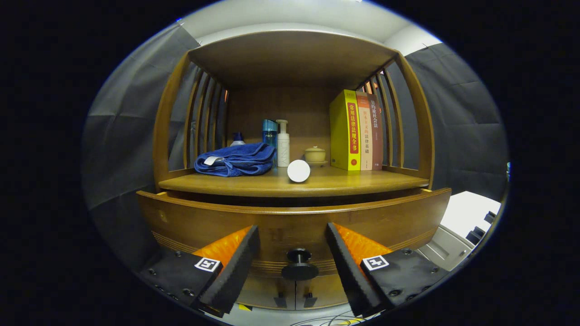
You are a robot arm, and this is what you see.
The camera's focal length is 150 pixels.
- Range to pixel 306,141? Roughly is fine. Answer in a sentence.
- From where the picture was taken, pixel 306,141 is about 0.60 meters away.
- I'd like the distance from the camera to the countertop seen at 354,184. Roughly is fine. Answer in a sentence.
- Relative to the camera, the countertop seen at 354,184 sits at a depth of 0.24 meters.
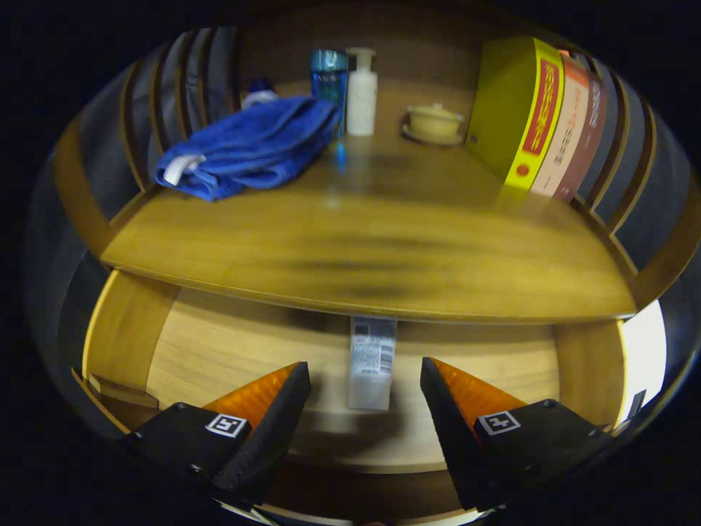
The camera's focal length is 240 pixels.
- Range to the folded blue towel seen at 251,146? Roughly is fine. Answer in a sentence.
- From where the picture was taken, the folded blue towel seen at 251,146 is about 0.20 meters away.
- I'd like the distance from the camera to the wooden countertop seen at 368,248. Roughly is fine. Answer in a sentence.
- Relative to the camera, the wooden countertop seen at 368,248 sits at a depth of 0.15 meters.
